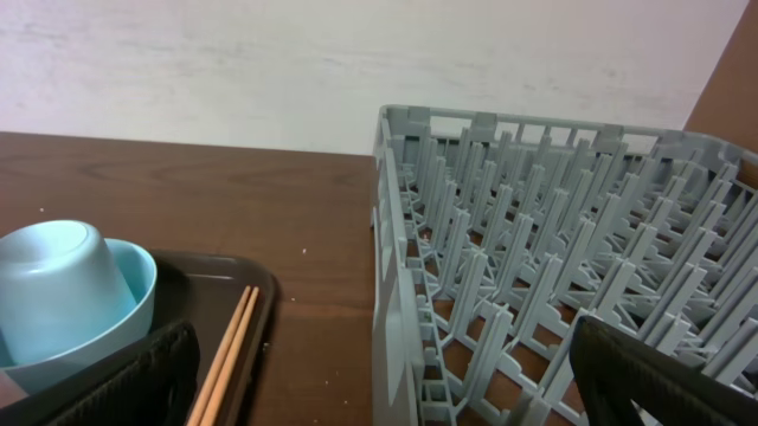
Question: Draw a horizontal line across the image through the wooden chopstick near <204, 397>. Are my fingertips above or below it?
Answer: In the image, the fingertips are above the wooden chopstick near <204, 397>.

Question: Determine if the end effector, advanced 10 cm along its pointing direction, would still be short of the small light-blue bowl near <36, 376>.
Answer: no

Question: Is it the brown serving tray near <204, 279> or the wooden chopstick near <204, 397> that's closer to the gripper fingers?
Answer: Closer one's the wooden chopstick.

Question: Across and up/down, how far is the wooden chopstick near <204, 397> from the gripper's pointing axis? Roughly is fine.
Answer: In gripper coordinates, pointing the fingers straight at the wooden chopstick near <204, 397> calls for a shift of 11 cm to the left and 14 cm down.

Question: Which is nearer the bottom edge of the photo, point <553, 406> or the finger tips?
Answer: Point <553, 406> is nearer the bottom of the photo than the finger tips.

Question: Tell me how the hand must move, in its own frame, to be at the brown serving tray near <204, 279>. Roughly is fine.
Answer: It's 15 cm to the left, 13 cm down and 21 cm forward.

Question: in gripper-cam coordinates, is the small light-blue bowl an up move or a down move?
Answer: Down.

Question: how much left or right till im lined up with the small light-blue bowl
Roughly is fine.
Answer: I'd say 19 cm to the left.

